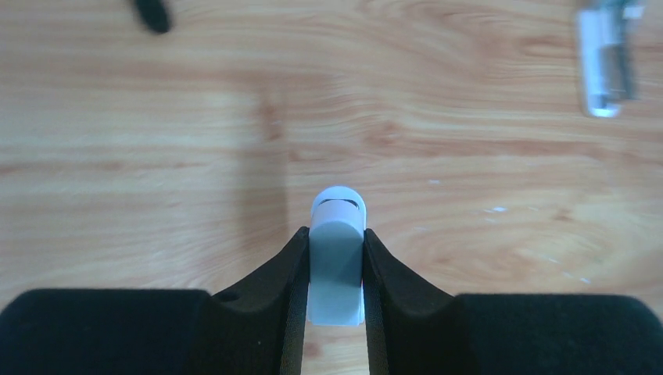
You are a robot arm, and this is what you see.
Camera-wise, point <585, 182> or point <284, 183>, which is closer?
point <284, 183>
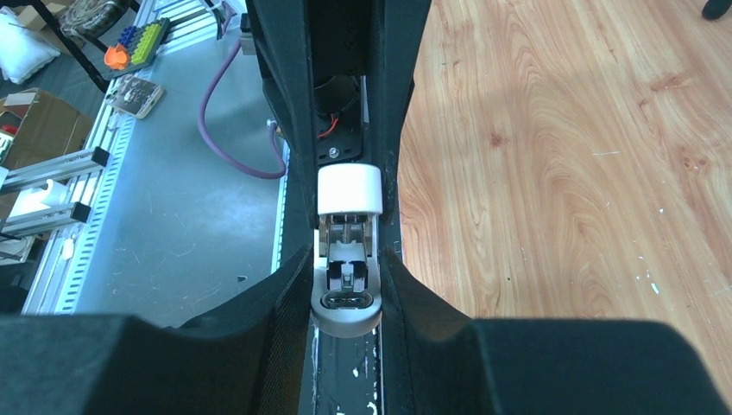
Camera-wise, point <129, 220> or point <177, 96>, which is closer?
point <129, 220>
